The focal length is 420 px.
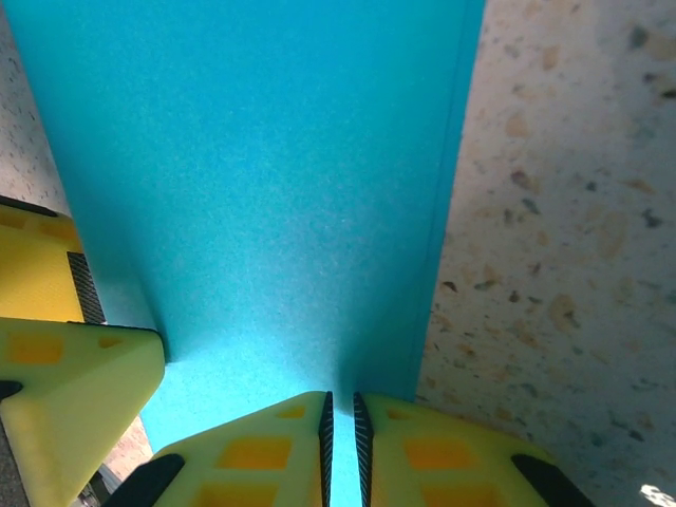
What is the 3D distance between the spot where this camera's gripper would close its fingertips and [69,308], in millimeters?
98

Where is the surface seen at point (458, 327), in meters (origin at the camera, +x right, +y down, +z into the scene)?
(0.020, 0.012, 0.068)

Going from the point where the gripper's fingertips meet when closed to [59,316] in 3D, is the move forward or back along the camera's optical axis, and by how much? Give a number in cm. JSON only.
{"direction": "forward", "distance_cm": 3.7}

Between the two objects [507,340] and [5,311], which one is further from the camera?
[5,311]

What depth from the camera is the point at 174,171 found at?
0.281ft

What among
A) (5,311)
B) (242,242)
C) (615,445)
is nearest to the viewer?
(615,445)

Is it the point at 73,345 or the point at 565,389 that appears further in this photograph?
the point at 73,345

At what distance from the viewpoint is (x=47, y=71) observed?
0.291 ft

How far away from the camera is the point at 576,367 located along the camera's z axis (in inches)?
2.32

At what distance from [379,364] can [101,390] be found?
0.060 meters

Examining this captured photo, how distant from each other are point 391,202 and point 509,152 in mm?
18

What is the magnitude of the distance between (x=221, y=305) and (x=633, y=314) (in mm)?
79

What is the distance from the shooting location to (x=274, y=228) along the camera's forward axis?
0.258 feet

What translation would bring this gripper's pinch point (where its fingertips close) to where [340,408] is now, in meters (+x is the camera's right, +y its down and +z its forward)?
(-0.001, -0.001, 0.001)

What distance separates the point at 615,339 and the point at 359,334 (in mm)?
42

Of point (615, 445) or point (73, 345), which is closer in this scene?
point (615, 445)

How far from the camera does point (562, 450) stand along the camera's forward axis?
0.217 ft

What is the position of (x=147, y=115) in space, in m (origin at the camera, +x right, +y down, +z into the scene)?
(-0.039, -0.029, 0.082)

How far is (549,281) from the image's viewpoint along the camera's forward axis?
0.056 m

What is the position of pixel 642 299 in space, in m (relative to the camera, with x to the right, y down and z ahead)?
(0.037, 0.005, 0.050)

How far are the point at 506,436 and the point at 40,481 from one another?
0.086 meters

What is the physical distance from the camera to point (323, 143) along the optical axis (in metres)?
0.065

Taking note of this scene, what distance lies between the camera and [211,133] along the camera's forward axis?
3.00 inches

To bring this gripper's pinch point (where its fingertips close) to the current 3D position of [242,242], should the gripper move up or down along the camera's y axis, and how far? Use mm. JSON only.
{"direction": "up", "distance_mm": 38}

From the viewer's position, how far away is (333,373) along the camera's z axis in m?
0.089

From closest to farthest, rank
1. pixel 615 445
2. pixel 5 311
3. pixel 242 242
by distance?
pixel 615 445 → pixel 242 242 → pixel 5 311

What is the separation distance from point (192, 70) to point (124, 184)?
0.036m
